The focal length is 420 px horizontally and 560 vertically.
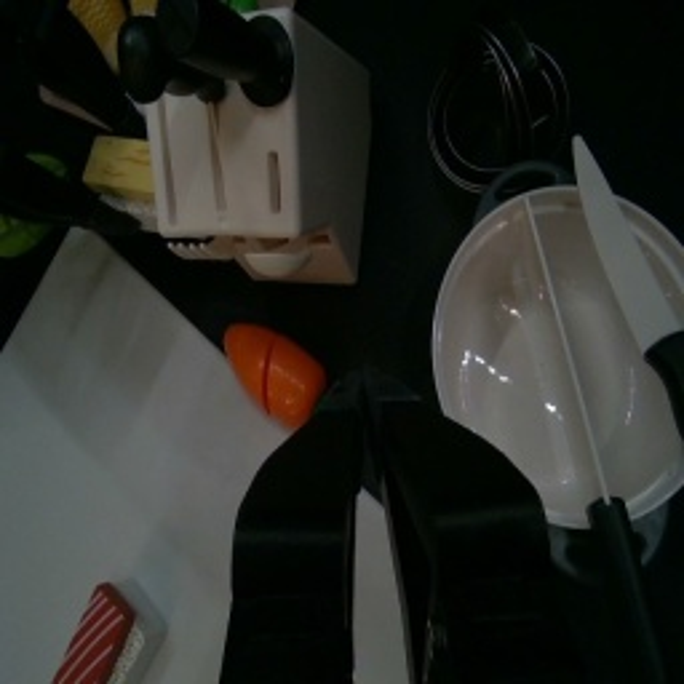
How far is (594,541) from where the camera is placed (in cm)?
15.8

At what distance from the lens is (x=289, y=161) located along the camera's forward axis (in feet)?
0.518

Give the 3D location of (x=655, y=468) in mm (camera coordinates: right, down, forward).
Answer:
(132, 40, 174)

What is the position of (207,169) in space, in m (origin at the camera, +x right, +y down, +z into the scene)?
(-0.054, -0.052, 0.168)

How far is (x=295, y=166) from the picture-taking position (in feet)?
0.520

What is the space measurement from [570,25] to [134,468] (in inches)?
13.47

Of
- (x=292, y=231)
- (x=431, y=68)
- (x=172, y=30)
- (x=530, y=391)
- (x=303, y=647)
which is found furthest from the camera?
(x=431, y=68)

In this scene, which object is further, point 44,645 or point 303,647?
point 44,645

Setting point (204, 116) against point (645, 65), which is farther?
point (645, 65)

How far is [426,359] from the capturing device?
235mm

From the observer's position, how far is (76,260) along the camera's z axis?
330 millimetres

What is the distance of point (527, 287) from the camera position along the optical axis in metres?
0.226

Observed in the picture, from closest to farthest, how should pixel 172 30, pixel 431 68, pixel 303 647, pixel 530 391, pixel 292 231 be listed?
pixel 303 647 → pixel 172 30 → pixel 292 231 → pixel 530 391 → pixel 431 68

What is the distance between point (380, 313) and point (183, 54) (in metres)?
0.159

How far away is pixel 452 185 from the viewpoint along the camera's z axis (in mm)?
249

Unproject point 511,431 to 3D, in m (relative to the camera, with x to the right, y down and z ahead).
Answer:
(0.090, 0.035, 0.221)

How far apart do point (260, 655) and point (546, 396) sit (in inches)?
7.69

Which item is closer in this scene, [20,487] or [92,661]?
[92,661]

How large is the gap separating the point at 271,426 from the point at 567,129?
0.664 ft

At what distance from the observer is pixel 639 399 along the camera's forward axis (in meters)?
0.205

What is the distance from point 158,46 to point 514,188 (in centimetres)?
16.3

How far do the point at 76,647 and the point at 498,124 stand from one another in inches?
12.78

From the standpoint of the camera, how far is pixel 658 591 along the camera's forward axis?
0.626 ft
